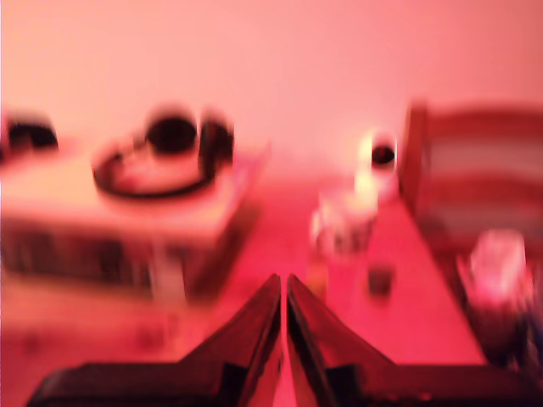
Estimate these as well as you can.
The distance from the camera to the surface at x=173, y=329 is 45.1 cm.
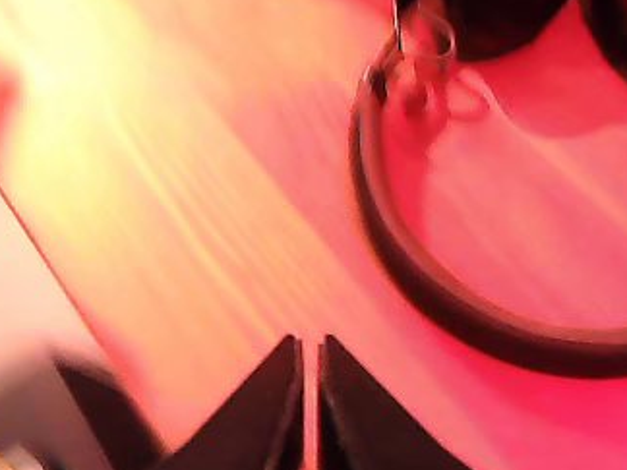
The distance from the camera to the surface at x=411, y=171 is 34.6 cm.
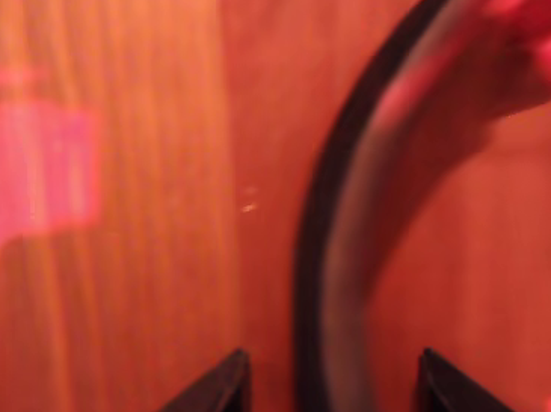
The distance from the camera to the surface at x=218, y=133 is 14.1 cm.
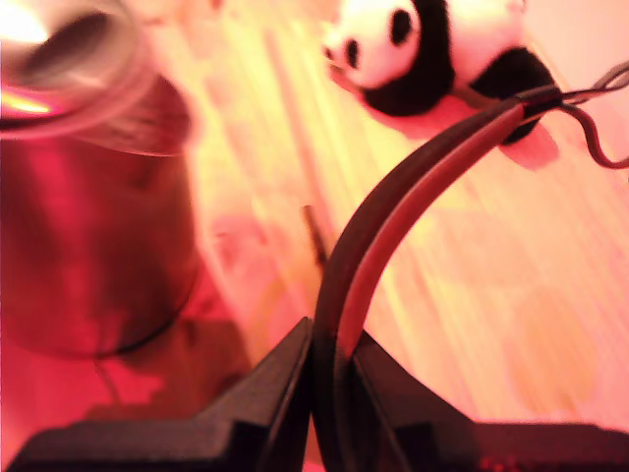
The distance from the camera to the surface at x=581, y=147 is 38.2 cm.
